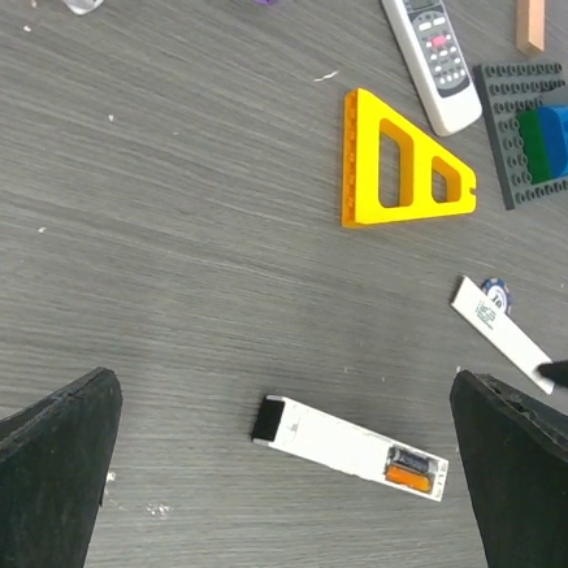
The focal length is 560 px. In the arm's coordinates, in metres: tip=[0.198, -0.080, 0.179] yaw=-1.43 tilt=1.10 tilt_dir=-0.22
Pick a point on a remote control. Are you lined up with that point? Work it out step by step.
Remote control: at (426, 57)
Spot straight below the gripper: (109, 379)
Gap right in the image ~ 0.221 m
Gap up in the image ~ 0.242 m
Image right, in the arm's axes = (cos(yaw), sin(yaw)) = (cos(-1.43), sin(-1.43)) = (0.140, -0.990)
Image up, in the arm's axes = (-sin(yaw), cos(yaw)) = (0.990, 0.140)
Move = gap right * image right + gap up * image up = 0.221 * (0.140, -0.990) + 0.242 * (0.990, 0.140) = (0.271, -0.185) m
New position = tip + move = (0.198, -0.080) + (0.271, -0.185) = (0.469, -0.265) m
Distance to move = sqrt(0.271**2 + (-0.185)**2) = 0.328 m
Lined up (within 0.02 m)? 0.328 >= 0.02, so no
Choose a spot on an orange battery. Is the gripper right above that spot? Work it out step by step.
Orange battery: at (397, 475)
Spot straight below the gripper: (109, 379)
Gap right in the image ~ 0.183 m
Gap up in the image ~ -0.063 m
Image right, in the arm's axes = (cos(yaw), sin(yaw)) = (cos(-1.43), sin(-1.43)) = (0.140, -0.990)
Image up, in the arm's axes = (-sin(yaw), cos(yaw)) = (0.990, 0.140)
Move = gap right * image right + gap up * image up = 0.183 * (0.140, -0.990) + (-0.063) * (0.990, 0.140) = (-0.037, -0.190) m
New position = tip + move = (0.198, -0.080) + (-0.037, -0.190) = (0.161, -0.270) m
Distance to move = sqrt((-0.037)**2 + (-0.190)**2) = 0.194 m
Lined up (within 0.02 m)? 0.194 >= 0.02, so no
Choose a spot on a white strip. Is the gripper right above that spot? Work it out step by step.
White strip: at (473, 304)
Spot straight below the gripper: (109, 379)
Gap right in the image ~ 0.286 m
Gap up in the image ~ 0.059 m
Image right, in the arm's axes = (cos(yaw), sin(yaw)) = (cos(-1.43), sin(-1.43)) = (0.140, -0.990)
Image up, in the arm's axes = (-sin(yaw), cos(yaw)) = (0.990, 0.140)
Move = gap right * image right + gap up * image up = 0.286 * (0.140, -0.990) + 0.059 * (0.990, 0.140) = (0.098, -0.275) m
New position = tip + move = (0.198, -0.080) + (0.098, -0.275) = (0.296, -0.355) m
Distance to move = sqrt(0.098**2 + (-0.275)**2) = 0.292 m
Lined up (within 0.02 m)? 0.292 >= 0.02, so no
